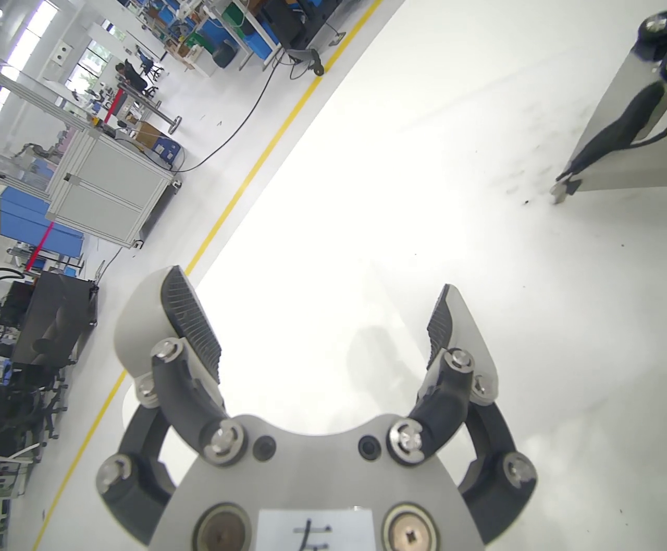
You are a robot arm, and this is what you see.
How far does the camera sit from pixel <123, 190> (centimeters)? 216.9 centimeters
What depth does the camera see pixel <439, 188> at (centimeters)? 22.7 centimeters
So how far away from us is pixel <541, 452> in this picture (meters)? 0.142 meters
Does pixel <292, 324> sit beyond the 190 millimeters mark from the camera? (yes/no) yes
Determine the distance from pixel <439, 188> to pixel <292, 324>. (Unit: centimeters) 20.3 centimeters
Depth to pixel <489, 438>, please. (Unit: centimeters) 7.4 centimeters
